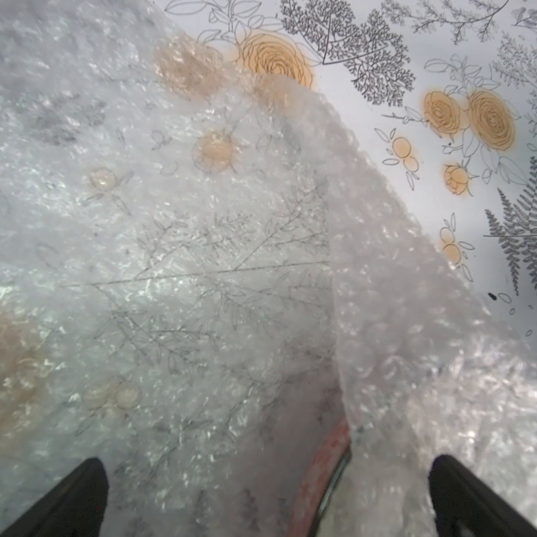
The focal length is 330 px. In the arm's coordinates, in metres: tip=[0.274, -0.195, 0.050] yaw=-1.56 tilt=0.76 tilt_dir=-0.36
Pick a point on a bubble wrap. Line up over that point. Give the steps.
Bubble wrap: pixel (106, 253)
Where the gripper would land: (234, 445)
Gap right in the image ≈ -0.051 m
Gap up in the image ≈ 0.066 m
Image right, in the arm's axes = (cos(yaw), sin(yaw)) = (cos(-1.56), sin(-1.56)) = (0.011, -1.000)
Image up, in the arm's axes = (-sin(yaw), cos(yaw)) = (1.000, 0.011)
Move = gap right · image right + gap up · image up = -0.051 · (0.011, -1.000) + 0.066 · (1.000, 0.011) = (0.065, 0.052) m
Target = tip + move = (0.274, -0.195) + (0.065, 0.052) = (0.339, -0.143) m
Distance to move = √(0.065² + 0.052²) = 0.083 m
Already lined up (within 0.02 m)? 0.083 ≥ 0.02, so no
